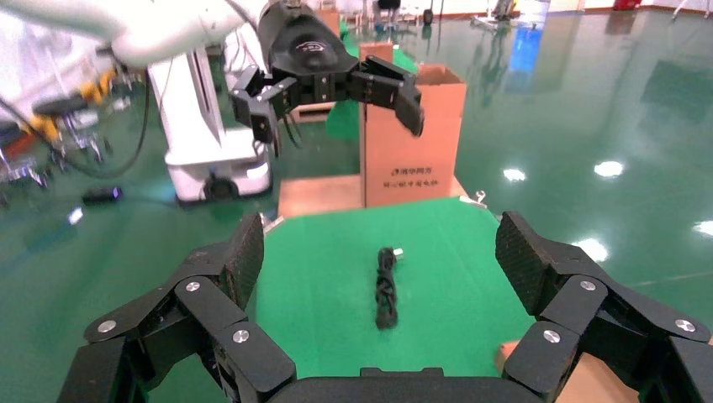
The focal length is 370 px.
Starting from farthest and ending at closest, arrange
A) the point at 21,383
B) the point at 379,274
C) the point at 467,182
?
the point at 467,182 > the point at 21,383 > the point at 379,274

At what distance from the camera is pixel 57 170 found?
266.3 centimetres

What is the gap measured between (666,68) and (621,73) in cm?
51.1

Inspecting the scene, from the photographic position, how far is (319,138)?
2897 millimetres

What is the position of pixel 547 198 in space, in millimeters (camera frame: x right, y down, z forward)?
(1014, -37, 1959)

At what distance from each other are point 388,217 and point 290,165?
1689mm

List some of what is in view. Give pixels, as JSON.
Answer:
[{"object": "large brown carton", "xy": [413, 142]}, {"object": "power cord", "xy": [386, 289]}]

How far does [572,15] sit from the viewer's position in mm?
6027

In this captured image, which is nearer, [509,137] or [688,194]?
[688,194]

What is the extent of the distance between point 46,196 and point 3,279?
801mm

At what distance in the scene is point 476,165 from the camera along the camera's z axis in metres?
2.26

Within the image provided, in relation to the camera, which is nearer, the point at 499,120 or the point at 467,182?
the point at 467,182

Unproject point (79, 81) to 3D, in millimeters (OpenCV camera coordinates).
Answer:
(-2909, -1290, 3780)

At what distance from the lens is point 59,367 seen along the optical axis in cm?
136.9

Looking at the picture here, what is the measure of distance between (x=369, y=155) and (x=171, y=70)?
3.816 feet

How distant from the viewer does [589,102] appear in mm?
3048

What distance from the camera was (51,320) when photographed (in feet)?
5.08

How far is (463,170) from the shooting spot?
2225 mm
